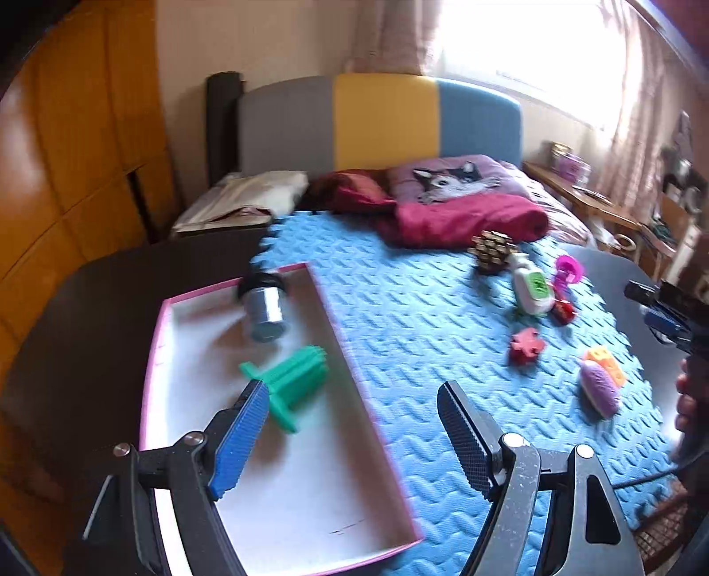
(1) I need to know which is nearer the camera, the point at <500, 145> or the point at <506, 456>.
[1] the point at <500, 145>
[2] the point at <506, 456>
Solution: 2
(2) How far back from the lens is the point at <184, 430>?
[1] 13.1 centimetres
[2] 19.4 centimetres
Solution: 2
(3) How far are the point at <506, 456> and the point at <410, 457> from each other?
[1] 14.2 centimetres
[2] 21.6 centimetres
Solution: 1
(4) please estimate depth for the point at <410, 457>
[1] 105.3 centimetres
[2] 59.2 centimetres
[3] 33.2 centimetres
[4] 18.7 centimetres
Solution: 4
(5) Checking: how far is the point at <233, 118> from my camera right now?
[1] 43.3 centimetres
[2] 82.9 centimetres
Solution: 2
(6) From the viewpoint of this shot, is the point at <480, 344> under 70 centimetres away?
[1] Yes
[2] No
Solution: 1
